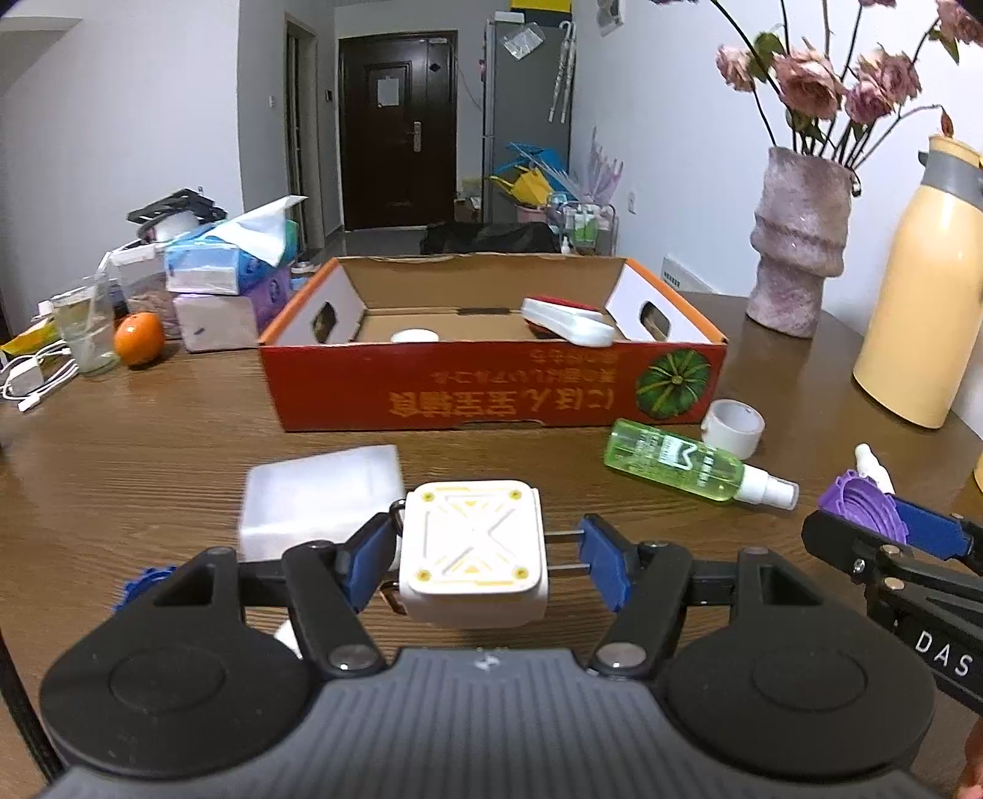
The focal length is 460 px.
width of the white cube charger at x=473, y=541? 4.1 centimetres
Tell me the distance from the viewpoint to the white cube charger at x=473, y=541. 12.5 centimetres
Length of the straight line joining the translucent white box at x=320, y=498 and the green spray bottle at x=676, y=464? 19.7 centimetres
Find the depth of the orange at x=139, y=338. 38.3 centimetres
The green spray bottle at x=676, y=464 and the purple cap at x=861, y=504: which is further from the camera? the green spray bottle
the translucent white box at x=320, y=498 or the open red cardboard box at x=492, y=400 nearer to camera the translucent white box
